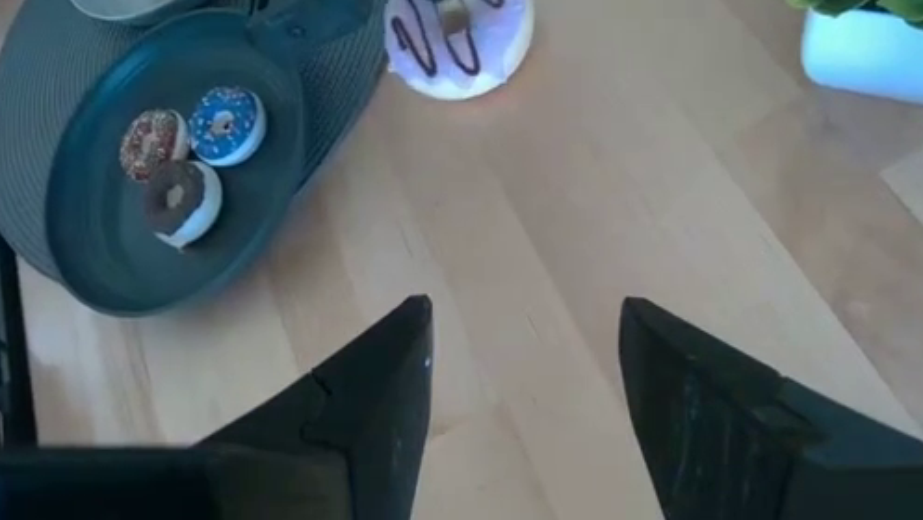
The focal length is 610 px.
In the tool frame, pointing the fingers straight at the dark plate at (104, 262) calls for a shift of 23.6 centimetres to the left and 8.9 centimetres down.
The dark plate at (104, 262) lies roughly 34.6 centimetres from the fingertips.
